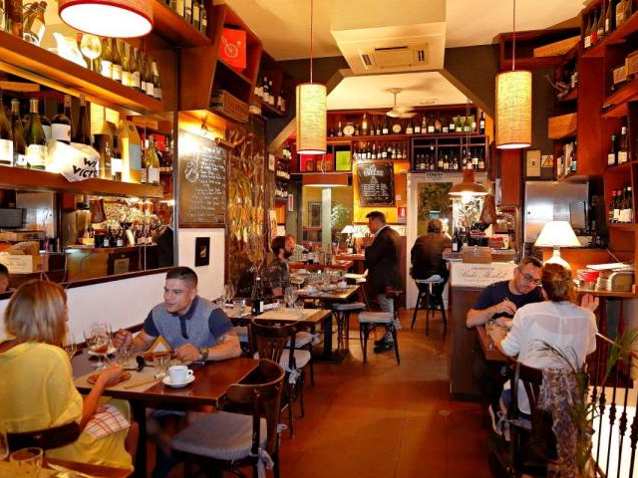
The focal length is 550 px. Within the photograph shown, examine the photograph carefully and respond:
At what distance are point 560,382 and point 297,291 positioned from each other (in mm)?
3921

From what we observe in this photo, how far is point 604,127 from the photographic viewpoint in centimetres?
538

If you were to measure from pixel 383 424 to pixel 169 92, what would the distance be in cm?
327

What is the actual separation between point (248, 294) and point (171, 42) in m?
2.87

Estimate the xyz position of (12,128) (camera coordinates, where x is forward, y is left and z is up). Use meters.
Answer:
(3.07, 1.71, 0.62)

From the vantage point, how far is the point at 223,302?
5238mm

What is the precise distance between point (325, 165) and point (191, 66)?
20.5ft

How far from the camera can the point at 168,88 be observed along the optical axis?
15.2 feet

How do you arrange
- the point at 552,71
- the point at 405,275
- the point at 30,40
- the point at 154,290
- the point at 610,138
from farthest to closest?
the point at 405,275
the point at 552,71
the point at 610,138
the point at 154,290
the point at 30,40

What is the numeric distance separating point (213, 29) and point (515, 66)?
11.8 ft

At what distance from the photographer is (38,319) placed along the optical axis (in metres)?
2.23

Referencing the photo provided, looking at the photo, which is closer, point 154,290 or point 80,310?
point 80,310

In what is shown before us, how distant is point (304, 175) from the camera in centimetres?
1062

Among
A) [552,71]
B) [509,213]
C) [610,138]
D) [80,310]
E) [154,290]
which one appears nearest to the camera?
[80,310]

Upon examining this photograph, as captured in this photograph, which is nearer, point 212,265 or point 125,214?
point 125,214

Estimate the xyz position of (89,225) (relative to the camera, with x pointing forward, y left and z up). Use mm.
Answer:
(3721, 1556, 91)

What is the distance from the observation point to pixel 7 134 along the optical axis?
120 inches

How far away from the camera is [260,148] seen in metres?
6.75

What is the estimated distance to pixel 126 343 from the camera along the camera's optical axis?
3166mm

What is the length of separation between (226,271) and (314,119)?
197 cm

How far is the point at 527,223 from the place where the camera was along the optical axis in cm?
637

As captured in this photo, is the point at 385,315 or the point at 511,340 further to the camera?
the point at 385,315

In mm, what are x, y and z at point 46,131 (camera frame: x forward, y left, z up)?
(3254, 1614, 635)
